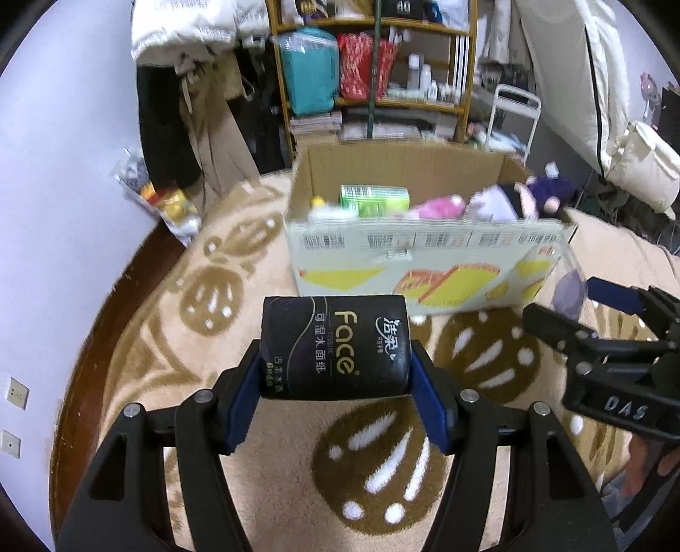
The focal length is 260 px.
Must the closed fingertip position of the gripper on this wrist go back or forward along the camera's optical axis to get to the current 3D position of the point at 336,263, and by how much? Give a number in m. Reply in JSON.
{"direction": "forward", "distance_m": 0.045}

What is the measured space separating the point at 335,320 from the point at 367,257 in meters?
0.074

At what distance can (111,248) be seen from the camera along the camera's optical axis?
72.8 centimetres

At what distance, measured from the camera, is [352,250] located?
16.7 centimetres

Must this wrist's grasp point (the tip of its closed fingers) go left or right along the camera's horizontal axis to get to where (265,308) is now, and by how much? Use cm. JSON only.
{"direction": "left", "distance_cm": 3.1}

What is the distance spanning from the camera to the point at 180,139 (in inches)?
26.19

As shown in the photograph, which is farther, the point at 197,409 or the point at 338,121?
the point at 338,121

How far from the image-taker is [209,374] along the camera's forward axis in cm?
22.3

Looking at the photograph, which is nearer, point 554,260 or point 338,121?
point 554,260

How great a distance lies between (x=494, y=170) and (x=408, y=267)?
0.660 ft

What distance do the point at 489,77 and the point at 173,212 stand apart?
1.288 m

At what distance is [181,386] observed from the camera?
214 millimetres

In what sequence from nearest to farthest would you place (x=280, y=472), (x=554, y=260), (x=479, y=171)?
(x=280, y=472) < (x=554, y=260) < (x=479, y=171)

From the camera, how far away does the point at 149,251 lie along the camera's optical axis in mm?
932

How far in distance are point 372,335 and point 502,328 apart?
0.642 feet

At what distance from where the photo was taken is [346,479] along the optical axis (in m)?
0.154

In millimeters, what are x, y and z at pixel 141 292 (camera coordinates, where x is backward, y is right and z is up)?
(-867, -807, -64)

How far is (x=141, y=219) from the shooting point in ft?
2.846

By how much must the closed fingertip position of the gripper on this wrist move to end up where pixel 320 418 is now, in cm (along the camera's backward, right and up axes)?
(-5.6, -1.2, -7.8)

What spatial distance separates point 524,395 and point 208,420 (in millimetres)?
250

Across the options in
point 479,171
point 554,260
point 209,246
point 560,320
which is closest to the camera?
point 560,320

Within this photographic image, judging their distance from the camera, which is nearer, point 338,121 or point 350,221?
point 350,221

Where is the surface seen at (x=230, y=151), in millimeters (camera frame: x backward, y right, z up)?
(-834, -388, 461)

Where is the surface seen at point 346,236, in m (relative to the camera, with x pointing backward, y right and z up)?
(-0.157, 0.006, 0.024)

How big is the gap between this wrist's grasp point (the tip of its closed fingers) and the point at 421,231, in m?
0.085

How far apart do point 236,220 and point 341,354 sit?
12.95 inches

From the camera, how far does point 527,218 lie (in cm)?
17.0
